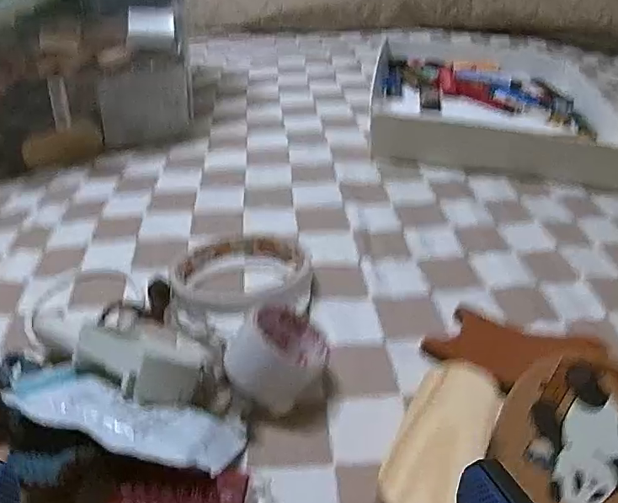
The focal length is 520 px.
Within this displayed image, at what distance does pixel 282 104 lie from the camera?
599mm

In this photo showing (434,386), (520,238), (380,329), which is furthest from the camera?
(520,238)

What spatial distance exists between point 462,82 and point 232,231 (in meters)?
0.409

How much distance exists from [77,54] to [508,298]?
0.442 m

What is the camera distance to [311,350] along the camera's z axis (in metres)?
0.243

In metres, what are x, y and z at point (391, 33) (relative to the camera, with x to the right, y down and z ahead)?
(0.160, -0.402, 0.893)

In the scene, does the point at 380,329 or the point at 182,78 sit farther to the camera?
the point at 182,78

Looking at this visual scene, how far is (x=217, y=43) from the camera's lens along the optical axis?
868mm

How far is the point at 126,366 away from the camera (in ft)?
0.715

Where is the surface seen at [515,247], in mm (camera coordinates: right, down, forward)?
(153, -6, 365)

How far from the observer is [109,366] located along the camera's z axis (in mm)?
223

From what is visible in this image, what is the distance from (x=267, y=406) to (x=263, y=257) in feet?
0.431

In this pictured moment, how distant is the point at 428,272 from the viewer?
13.36 inches

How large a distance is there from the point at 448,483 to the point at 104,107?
0.478m

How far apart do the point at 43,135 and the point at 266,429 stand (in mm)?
424

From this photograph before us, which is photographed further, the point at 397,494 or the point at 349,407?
the point at 349,407

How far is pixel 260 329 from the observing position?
23.2 cm

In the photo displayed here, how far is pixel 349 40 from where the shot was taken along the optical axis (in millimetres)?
850

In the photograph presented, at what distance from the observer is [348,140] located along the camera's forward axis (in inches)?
20.30

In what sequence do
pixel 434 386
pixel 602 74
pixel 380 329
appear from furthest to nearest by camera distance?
pixel 602 74 > pixel 380 329 > pixel 434 386

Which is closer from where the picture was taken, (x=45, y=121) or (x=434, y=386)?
(x=434, y=386)

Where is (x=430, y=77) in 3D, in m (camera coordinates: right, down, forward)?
(0.163, -0.229, 0.649)

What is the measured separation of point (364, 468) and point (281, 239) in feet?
0.567
